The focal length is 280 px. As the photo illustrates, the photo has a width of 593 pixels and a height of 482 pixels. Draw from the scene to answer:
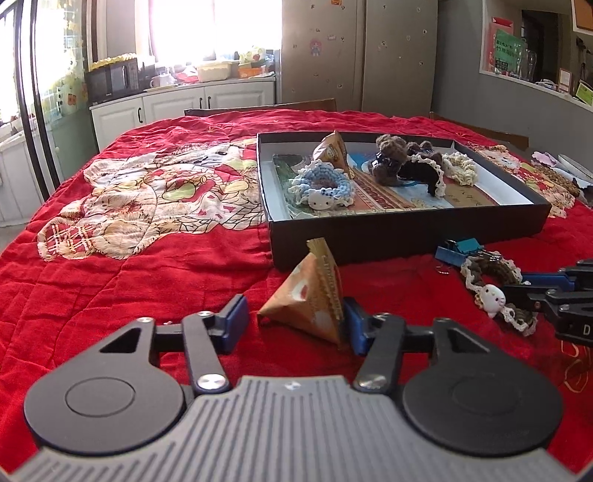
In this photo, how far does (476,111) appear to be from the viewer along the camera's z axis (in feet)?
3.65

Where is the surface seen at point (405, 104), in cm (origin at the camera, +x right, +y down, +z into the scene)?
(65.5, -77.0, 139.1)

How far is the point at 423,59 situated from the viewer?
4.053 feet

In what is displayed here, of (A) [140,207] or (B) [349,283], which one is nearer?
(B) [349,283]

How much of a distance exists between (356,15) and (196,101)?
1.12m

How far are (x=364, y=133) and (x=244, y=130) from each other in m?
0.23

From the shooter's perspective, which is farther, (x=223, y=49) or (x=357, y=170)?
(x=223, y=49)

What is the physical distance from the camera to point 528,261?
19.6 centimetres

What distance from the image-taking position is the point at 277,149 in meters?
0.35

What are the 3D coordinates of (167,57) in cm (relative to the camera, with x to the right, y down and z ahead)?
(-103.0, -145.3, 173.8)

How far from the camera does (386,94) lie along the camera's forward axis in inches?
53.38

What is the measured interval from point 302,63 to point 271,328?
1.44 metres

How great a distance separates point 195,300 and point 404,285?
0.14 meters

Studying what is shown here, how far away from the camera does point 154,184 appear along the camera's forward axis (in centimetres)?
31.5

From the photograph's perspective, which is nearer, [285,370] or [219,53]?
[285,370]

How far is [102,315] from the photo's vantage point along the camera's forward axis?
0.15 meters

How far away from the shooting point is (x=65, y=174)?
4.675 ft
